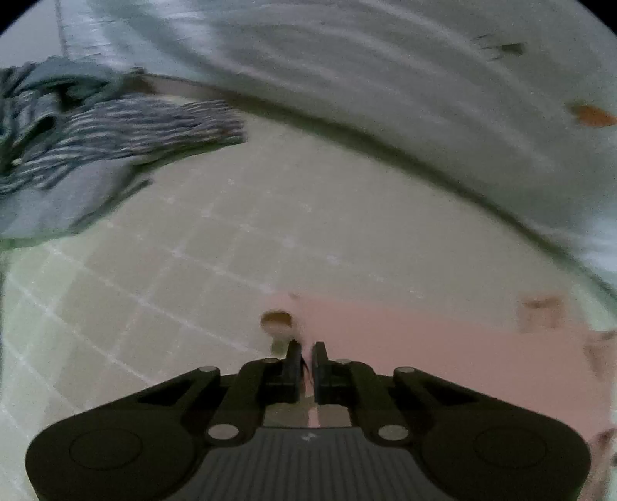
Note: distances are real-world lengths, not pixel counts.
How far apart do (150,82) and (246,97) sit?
0.554 ft

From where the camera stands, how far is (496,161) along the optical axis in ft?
0.84

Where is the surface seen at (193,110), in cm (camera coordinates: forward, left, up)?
(27.5, 13.3, 19.5)

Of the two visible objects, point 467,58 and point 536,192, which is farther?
point 536,192

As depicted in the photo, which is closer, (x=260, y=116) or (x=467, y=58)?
(x=467, y=58)

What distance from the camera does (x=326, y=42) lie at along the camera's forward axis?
22.4cm

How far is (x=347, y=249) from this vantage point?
229 mm

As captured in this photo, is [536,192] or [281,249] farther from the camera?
[536,192]

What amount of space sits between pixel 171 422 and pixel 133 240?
187 mm

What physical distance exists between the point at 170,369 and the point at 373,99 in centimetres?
31.2

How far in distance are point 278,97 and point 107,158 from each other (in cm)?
21.0

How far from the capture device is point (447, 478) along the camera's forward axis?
40mm

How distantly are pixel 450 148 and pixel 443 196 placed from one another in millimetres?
59

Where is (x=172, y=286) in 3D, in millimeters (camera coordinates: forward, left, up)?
(184, 93, -6)

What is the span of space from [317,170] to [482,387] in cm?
25.2

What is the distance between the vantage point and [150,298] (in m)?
0.18

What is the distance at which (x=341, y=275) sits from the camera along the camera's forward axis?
0.701 ft

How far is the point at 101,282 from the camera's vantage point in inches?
6.82

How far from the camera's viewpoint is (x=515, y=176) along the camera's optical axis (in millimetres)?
258

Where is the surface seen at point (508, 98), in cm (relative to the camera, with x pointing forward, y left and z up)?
(19.1, -20.1, 18.0)

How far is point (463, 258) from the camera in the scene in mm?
251
